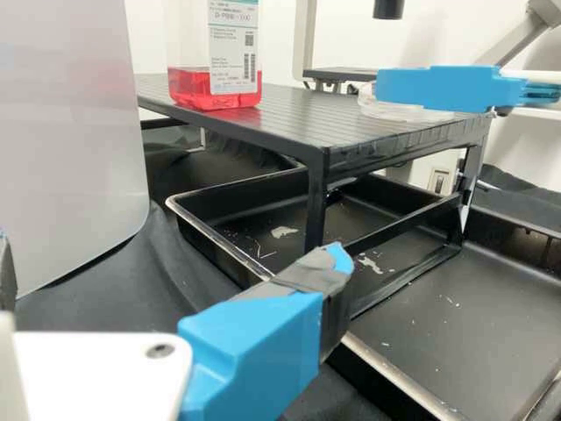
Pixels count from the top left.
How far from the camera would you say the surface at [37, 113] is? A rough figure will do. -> 30 centimetres
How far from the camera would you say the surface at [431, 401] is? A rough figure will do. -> 20 centimetres
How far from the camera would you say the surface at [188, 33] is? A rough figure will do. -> 34 centimetres
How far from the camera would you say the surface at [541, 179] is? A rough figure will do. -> 64 centimetres
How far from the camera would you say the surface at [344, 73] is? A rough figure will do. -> 57 centimetres
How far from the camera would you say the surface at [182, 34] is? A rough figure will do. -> 35 centimetres
